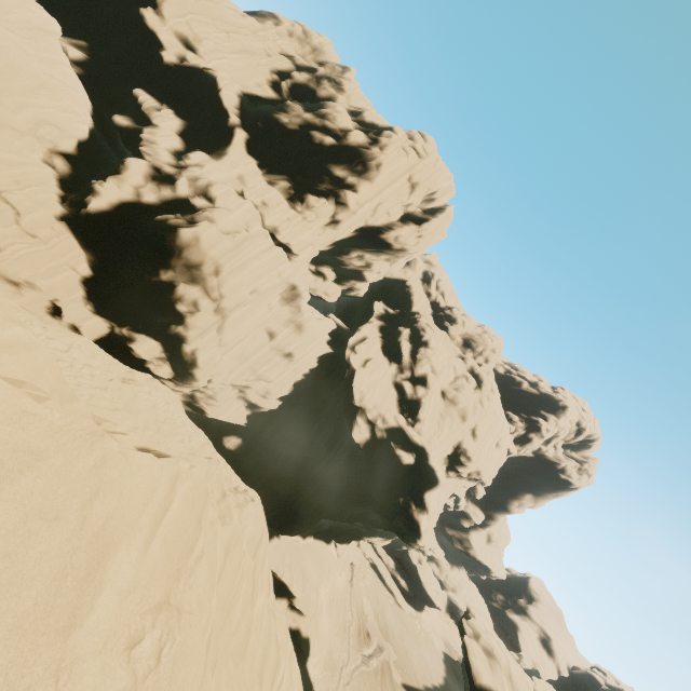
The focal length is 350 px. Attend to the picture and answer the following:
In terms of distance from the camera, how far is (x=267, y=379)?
33.0 m

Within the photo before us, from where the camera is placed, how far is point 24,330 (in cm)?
628

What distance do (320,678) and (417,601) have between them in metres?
28.5

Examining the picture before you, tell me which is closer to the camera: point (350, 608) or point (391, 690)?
point (391, 690)

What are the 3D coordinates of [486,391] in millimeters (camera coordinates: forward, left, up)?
(45594, -18594, -6055)

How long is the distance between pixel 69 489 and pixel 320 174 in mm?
33212

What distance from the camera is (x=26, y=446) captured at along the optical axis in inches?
124

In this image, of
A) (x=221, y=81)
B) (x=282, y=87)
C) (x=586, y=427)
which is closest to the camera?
(x=221, y=81)

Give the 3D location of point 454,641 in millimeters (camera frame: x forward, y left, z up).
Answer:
(64062, -20120, -54954)

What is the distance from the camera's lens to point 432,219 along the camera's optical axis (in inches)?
1534

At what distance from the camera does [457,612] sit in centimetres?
6994

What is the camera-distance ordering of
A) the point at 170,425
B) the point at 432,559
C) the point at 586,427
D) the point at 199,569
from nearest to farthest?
the point at 199,569, the point at 170,425, the point at 586,427, the point at 432,559

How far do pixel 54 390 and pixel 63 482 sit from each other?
363 centimetres

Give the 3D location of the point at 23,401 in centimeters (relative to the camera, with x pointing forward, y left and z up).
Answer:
(337, 315, -54)

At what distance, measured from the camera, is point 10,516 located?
276 cm

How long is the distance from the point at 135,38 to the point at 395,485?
47949 millimetres

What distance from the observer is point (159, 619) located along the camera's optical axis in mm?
4125

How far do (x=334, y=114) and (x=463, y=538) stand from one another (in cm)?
7874

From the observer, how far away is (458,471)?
4256 cm

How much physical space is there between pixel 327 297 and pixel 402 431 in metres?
20.9

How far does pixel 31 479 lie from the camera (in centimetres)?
308

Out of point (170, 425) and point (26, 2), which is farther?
point (26, 2)

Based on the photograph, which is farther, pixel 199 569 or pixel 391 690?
pixel 391 690
